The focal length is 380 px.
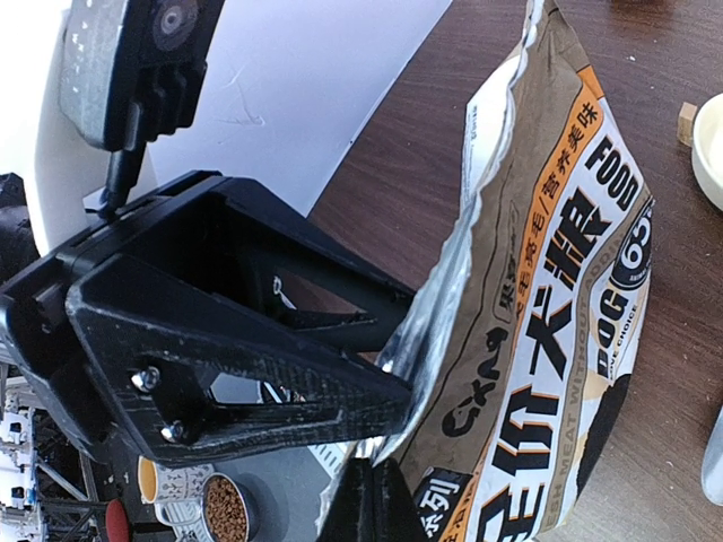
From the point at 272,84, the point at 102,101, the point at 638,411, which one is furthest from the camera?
the point at 272,84

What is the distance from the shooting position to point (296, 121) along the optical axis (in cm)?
59.4

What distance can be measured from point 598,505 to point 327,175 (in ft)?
2.072

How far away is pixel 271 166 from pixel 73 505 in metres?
3.405

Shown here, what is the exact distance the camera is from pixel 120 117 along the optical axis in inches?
2.85

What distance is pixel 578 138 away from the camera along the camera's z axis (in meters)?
0.132

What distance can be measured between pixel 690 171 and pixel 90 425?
48.1cm

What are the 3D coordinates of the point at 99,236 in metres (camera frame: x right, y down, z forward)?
(-0.076, -0.009, 0.090)

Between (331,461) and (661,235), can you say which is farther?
(331,461)

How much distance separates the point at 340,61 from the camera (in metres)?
0.585

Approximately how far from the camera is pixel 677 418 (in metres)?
0.241

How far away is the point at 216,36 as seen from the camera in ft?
1.483

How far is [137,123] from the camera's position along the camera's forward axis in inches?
3.06

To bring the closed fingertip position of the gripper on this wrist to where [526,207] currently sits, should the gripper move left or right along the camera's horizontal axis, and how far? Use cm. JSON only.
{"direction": "right", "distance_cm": 5.0}

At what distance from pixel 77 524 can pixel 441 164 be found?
12.141 feet

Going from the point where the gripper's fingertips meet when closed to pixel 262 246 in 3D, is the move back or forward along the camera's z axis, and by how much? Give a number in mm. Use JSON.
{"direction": "forward", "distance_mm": 22}

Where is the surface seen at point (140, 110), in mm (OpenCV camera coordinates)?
(-55, -38, 76)

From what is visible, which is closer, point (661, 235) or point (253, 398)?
point (661, 235)

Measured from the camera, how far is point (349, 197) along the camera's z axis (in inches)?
22.65

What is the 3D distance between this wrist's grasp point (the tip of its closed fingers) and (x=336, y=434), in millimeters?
16

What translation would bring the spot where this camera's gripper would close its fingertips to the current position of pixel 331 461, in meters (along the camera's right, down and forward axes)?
(-0.047, 0.191, 0.353)

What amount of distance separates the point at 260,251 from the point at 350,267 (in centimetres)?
3.0

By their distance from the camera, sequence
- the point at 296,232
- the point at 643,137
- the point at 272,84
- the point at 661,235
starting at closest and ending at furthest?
the point at 296,232 < the point at 661,235 < the point at 643,137 < the point at 272,84

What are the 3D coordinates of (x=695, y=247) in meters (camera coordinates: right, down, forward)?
(0.310, -0.020, 0.270)

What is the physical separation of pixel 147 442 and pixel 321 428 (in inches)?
2.13

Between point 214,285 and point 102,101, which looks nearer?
point 102,101

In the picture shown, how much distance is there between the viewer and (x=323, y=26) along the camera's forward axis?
1.758 ft
